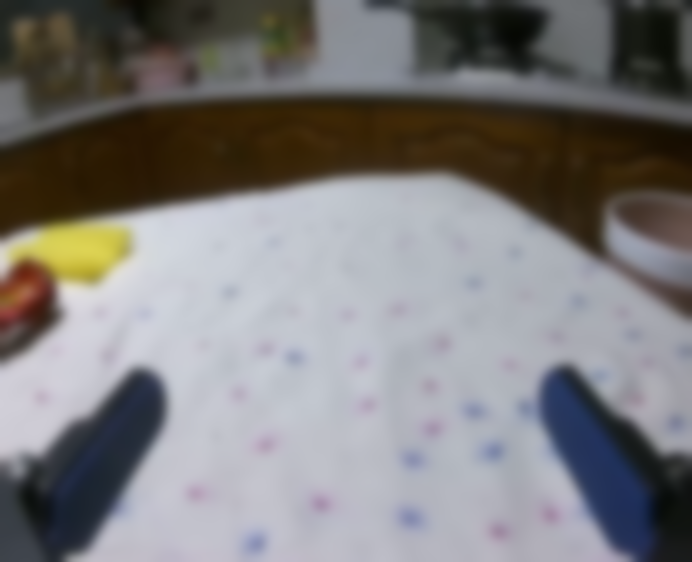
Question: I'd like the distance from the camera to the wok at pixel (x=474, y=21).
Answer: ~98.0 centimetres

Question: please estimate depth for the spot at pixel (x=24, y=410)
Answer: ~23.8 centimetres

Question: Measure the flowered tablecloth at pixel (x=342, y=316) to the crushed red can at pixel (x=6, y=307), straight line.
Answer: ~27.1 centimetres

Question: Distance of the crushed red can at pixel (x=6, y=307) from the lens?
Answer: ~29.0 centimetres

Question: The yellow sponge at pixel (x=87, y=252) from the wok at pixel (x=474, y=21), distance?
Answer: ~102.5 centimetres

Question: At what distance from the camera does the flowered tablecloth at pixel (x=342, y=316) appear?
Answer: ~33.4 centimetres

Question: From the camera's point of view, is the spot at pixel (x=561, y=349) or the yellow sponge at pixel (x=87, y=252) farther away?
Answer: the yellow sponge at pixel (x=87, y=252)

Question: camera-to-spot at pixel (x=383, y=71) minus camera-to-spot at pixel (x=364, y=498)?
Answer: ~106.6 centimetres

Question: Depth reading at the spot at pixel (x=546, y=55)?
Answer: ~120.8 centimetres

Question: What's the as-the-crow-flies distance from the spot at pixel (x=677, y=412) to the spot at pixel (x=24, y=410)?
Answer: ~40.2 centimetres

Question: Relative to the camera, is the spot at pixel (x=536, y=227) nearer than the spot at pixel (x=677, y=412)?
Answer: no

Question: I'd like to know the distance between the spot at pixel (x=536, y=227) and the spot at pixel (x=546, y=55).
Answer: ~109.3 centimetres

